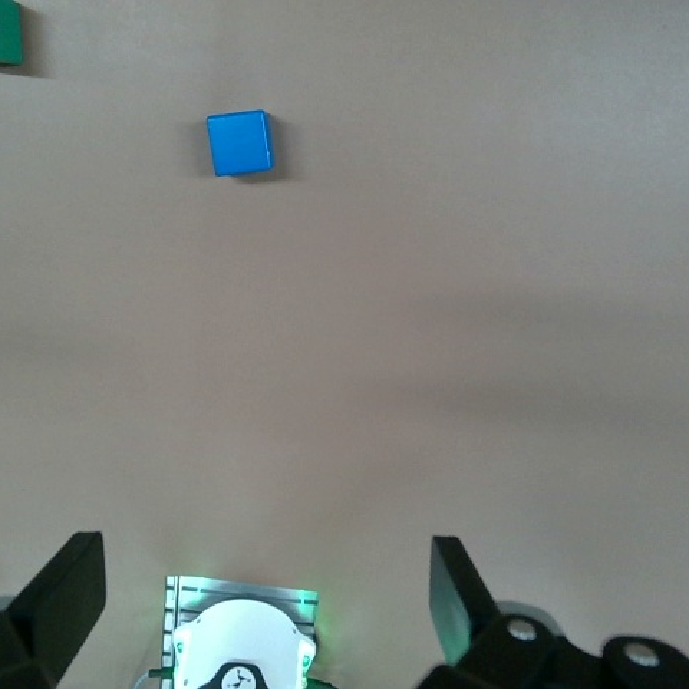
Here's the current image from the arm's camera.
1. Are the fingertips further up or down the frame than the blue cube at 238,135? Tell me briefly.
In the frame, the fingertips appear further down.
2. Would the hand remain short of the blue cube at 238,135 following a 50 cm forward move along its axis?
nope
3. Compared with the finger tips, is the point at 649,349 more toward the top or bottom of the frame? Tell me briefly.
The point at 649,349 is nearer the top of the frame than the finger tips.
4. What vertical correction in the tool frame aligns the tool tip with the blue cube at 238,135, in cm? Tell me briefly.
Target offset 20.3 cm up.
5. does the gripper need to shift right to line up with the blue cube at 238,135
nope
